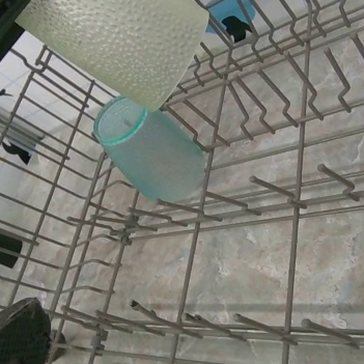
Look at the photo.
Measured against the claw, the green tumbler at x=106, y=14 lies left.
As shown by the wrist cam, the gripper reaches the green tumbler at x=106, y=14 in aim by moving up.
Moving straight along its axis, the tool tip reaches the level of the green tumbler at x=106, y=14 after 17.7 cm.
